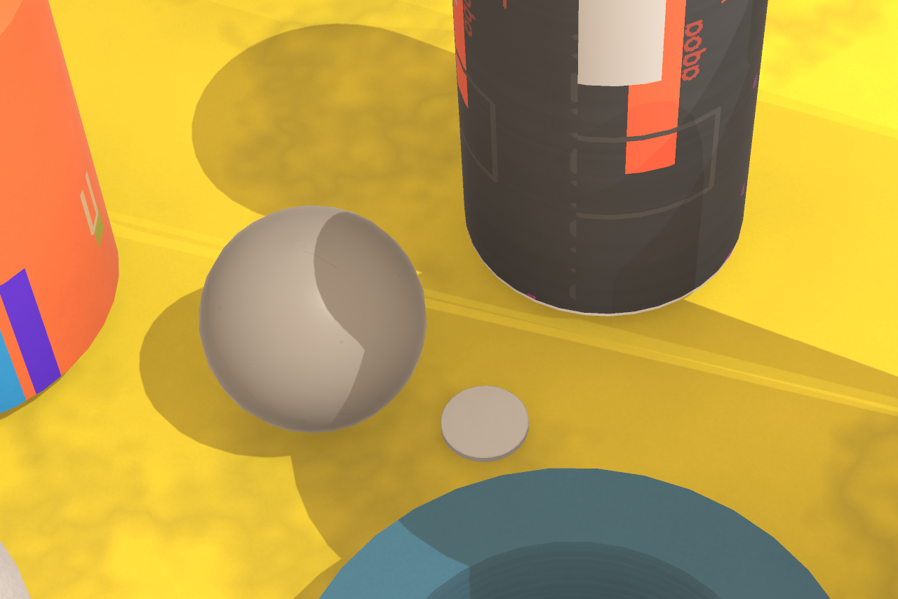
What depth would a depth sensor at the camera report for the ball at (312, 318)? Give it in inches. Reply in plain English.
From the lens, the ball at (312, 318) is about 15.4 inches away.
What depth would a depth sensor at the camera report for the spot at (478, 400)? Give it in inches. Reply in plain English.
From the lens, the spot at (478, 400) is about 16.9 inches away.
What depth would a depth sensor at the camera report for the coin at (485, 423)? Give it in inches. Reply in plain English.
From the lens, the coin at (485, 423) is about 16.7 inches away.
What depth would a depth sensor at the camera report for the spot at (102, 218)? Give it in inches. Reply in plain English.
From the lens, the spot at (102, 218) is about 17.1 inches away.
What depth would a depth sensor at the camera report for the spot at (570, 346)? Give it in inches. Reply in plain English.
From the lens, the spot at (570, 346) is about 17.3 inches away.
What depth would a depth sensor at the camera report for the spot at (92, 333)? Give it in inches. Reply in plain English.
From the lens, the spot at (92, 333) is about 17.2 inches away.
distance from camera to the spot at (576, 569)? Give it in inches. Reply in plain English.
The camera is separated from the spot at (576, 569) by 15.2 inches.
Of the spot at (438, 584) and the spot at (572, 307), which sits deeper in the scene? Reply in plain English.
In terms of distance to the camera, between the spot at (438, 584) and the spot at (572, 307) the larger belongs to the spot at (572, 307).
